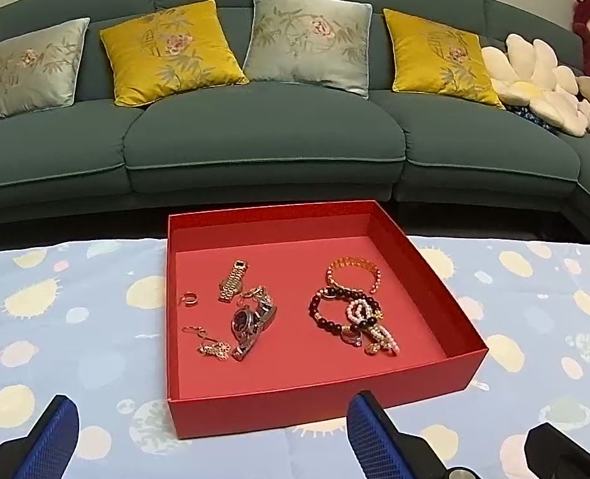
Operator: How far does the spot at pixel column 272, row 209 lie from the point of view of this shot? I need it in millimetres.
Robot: 434
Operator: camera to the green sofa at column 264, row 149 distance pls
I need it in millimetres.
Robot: 918
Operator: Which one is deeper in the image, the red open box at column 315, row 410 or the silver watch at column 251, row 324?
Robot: silver watch
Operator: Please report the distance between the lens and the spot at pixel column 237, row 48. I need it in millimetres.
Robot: 1256
